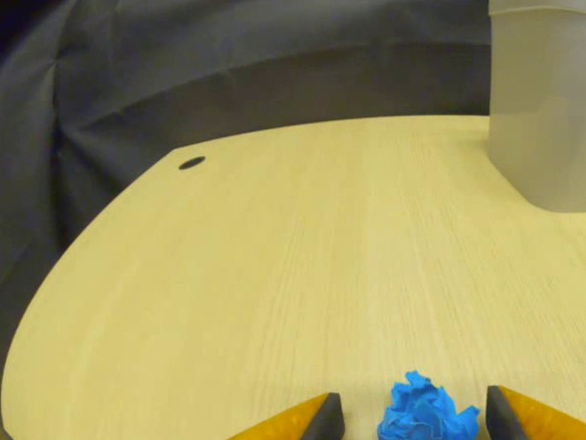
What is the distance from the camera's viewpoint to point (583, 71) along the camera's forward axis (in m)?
0.18

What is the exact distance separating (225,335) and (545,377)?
9.74 inches

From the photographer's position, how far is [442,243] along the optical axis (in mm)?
283

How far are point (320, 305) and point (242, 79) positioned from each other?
698 mm

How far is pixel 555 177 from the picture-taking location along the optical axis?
10.37 inches

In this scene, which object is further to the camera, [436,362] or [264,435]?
[436,362]

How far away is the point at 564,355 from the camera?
5.43 inches

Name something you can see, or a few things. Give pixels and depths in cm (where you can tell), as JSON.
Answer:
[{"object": "blue crumpled paper", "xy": [425, 420]}, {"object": "grey bin", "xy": [585, 108], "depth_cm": 20.3}, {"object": "wooden desk", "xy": [331, 261], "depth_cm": 30.0}]

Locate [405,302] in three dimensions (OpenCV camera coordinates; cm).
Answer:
(8.7, 7.4, 23.1)

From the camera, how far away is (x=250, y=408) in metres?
0.18

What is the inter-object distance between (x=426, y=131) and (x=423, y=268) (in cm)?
44.4

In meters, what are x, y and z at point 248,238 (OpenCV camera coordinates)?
(-0.053, 0.023, 0.374)

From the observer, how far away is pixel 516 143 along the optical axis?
325mm

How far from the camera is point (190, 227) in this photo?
0.44 m

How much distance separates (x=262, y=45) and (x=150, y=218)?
19.93 inches

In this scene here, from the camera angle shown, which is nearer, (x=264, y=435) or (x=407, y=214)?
(x=264, y=435)

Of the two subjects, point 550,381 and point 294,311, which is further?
point 294,311

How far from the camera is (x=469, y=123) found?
60.8cm
